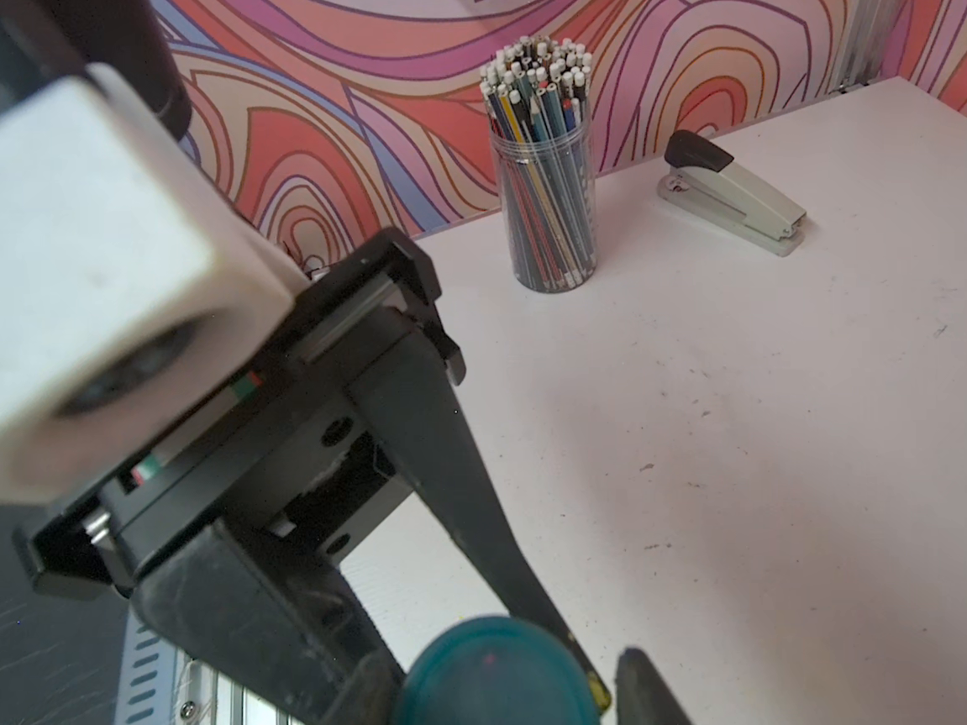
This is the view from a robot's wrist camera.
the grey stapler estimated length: 0.144 m.
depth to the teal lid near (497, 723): 0.089 m.
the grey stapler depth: 0.544 m.
